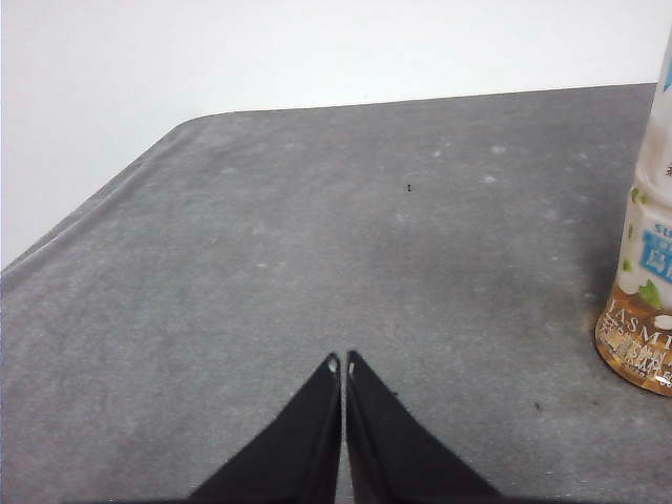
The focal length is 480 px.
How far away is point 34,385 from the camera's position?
29.4 centimetres

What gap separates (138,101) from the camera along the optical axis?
72.3 centimetres

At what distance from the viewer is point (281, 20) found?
0.64 m

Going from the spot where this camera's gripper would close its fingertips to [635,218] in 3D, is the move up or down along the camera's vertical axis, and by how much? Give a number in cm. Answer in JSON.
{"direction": "up", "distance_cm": 4.6}

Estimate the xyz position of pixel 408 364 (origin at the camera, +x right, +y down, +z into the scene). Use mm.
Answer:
(38, 65, 275)

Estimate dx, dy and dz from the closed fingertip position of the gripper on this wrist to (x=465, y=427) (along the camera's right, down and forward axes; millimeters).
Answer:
(60, 58, 115)

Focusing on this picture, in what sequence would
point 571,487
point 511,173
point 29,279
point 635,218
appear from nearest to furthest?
point 571,487
point 635,218
point 29,279
point 511,173

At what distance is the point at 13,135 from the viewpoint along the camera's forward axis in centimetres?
76.9

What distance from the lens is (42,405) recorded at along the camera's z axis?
0.28 meters

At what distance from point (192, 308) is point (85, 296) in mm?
94

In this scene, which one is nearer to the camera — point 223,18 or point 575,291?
point 575,291

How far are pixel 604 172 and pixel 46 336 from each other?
0.48 m

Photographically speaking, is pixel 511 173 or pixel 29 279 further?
pixel 511 173

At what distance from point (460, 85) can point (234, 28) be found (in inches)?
12.54

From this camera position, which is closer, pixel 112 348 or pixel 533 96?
pixel 112 348

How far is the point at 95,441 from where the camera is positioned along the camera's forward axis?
10.05 inches

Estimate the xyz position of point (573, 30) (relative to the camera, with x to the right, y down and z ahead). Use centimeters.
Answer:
(28.9, -28.0, 60.3)

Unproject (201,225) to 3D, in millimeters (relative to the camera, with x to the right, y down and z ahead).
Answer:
(-132, -25, 441)

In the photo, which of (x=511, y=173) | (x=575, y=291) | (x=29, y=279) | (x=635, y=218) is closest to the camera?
(x=635, y=218)

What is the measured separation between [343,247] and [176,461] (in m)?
0.20

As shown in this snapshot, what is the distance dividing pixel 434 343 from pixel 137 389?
178 millimetres

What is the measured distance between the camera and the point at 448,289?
0.33m

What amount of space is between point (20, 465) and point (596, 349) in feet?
1.04

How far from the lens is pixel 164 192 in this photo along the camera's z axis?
512 mm

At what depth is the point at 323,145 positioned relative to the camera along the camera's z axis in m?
0.58

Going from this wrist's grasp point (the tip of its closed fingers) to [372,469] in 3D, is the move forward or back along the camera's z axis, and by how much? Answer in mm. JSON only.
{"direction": "back", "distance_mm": 41}

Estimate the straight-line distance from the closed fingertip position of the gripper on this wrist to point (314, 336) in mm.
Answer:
182
